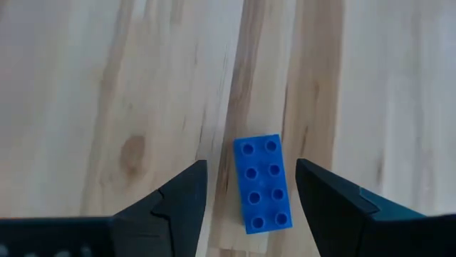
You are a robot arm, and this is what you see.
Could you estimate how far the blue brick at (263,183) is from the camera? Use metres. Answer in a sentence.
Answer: The range from the camera to the blue brick at (263,183) is 0.159 metres.
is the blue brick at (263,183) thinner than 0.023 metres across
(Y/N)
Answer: N
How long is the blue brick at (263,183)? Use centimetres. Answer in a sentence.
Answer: The maximum extent of the blue brick at (263,183) is roughly 6.5 centimetres.
